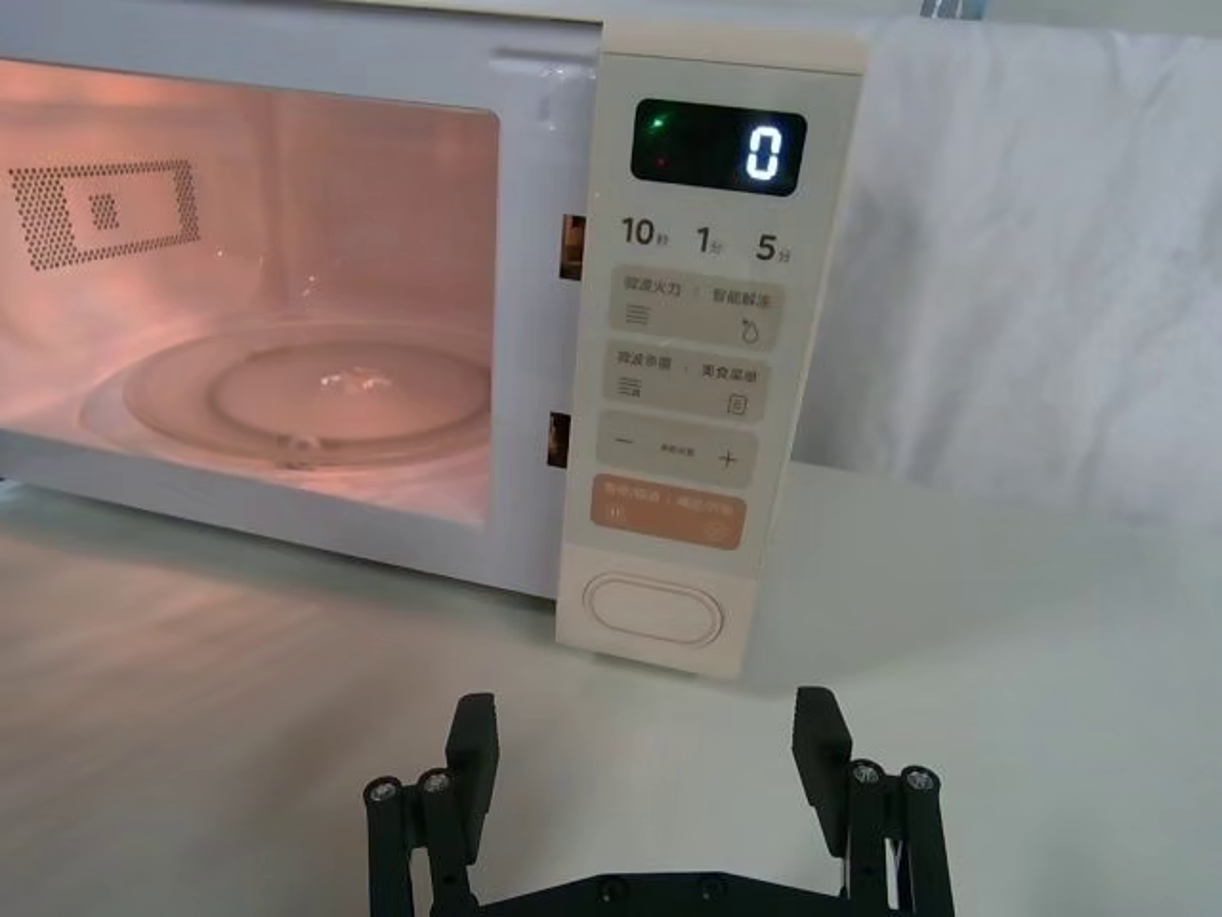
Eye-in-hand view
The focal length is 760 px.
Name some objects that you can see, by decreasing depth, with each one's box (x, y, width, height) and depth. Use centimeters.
glass turntable plate: [122, 323, 369, 145]; 45.6 cm
white microwave oven: [0, 0, 863, 672]; 27.3 cm

